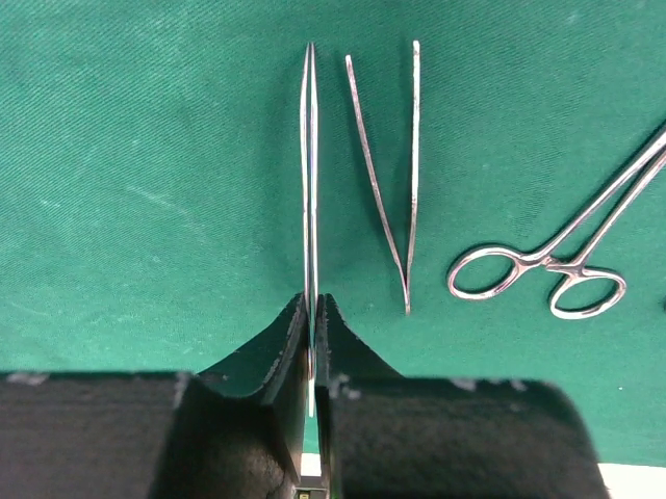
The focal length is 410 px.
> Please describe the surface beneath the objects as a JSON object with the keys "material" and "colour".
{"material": "fabric", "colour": "green"}
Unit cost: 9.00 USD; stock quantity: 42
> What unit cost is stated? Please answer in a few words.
9.00 USD
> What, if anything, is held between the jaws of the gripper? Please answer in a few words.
A slender silver metal instrument
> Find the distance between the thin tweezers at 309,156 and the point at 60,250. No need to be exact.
around 0.10 m
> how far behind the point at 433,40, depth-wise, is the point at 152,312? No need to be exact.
around 0.08 m
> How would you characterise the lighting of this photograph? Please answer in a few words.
Bright, with soft shadows
